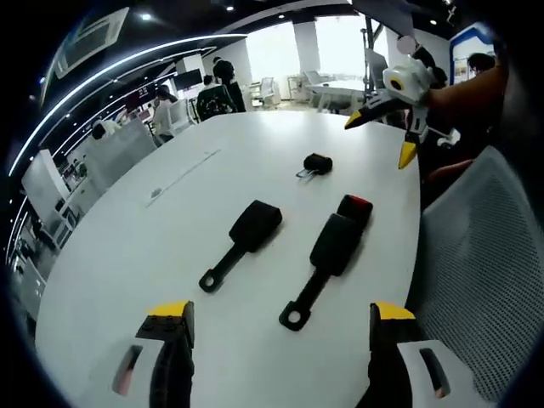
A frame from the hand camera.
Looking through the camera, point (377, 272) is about 197 mm away.
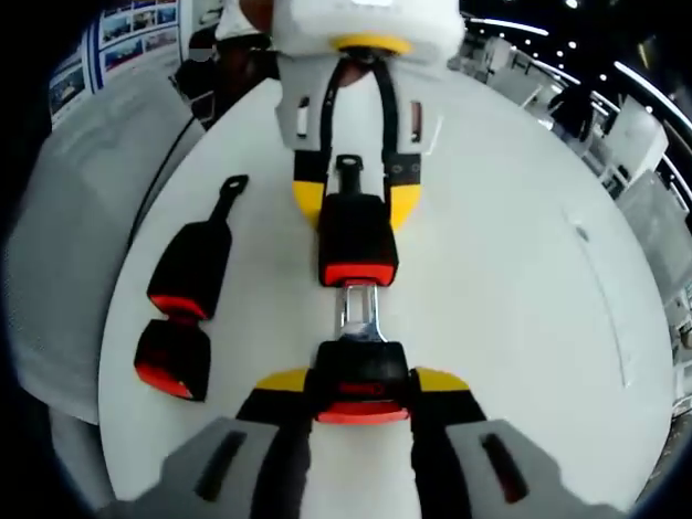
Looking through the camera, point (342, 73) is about 112 mm away.
